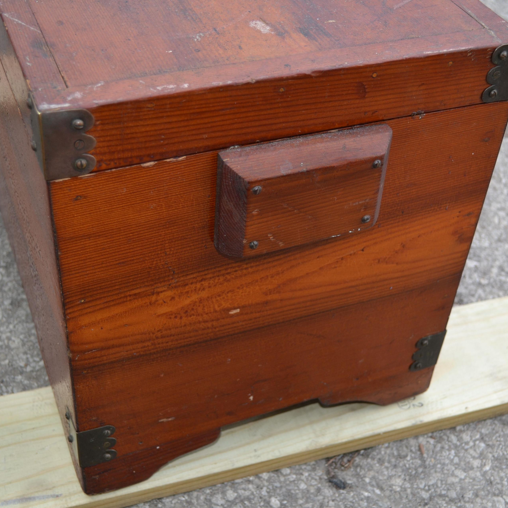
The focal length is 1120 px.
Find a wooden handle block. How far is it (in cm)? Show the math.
Location: (299, 190)
Edges: (215, 220), (386, 159)
Apparent size = √((386 − 215)² + (220 − 159)²) = 182 px
True size ≈ 14.3 cm
Distance = focal length × true size ÷ apparent size = 1120 × 14.3 ÷ 182 = 88.0 cm
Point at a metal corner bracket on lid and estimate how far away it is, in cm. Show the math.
Location: (62, 141)
Edges: (30, 92), (80, 175)
Apparent size = √((80 − 30)² + (175 − 92)²) = 97 px
True size ≈ 6.9 cm
Distance = focal length × true size ÷ apparent size = 1120 × 6.9 ÷ 97 = 79.7 cm
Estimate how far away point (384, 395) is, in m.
1.151
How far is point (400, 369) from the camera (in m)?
1.132
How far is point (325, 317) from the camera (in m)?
1.027
